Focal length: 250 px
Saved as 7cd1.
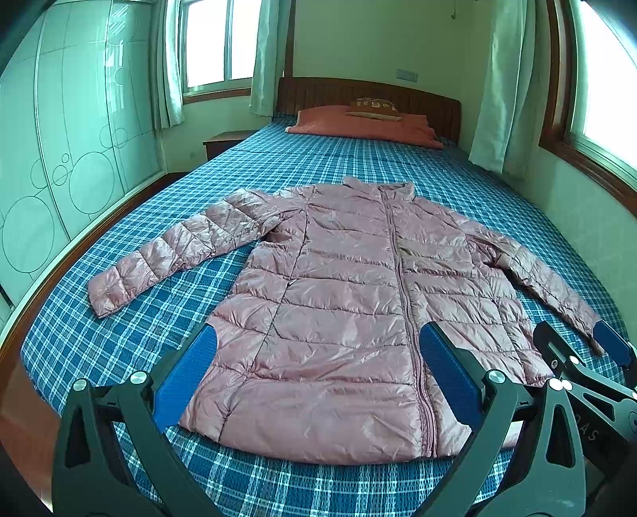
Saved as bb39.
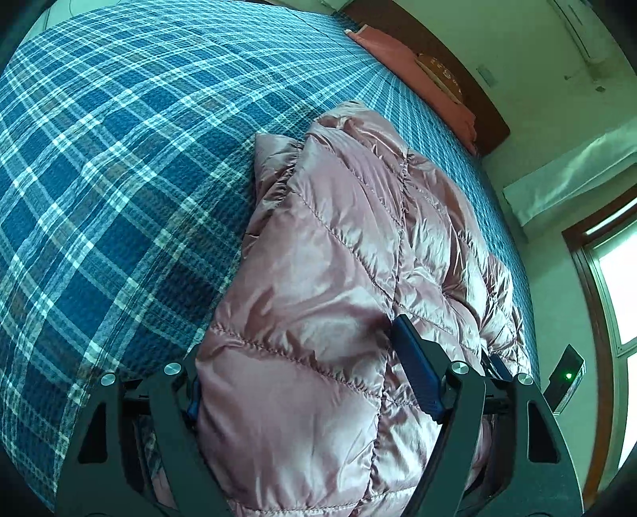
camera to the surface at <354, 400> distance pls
3.5 inches

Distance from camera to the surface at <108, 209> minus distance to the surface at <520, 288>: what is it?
-20.0 inches

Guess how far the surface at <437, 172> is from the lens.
9.5 inches

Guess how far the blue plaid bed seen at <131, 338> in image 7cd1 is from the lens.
11.5 inches

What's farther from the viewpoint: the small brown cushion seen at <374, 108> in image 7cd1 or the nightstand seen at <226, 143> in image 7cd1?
The nightstand

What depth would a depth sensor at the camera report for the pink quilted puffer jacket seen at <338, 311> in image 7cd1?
13.8 inches

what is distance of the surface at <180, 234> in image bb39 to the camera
4.8 inches

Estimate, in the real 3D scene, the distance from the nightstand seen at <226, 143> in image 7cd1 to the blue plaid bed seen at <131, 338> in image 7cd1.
69.1 inches

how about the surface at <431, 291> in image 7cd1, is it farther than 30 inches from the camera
No

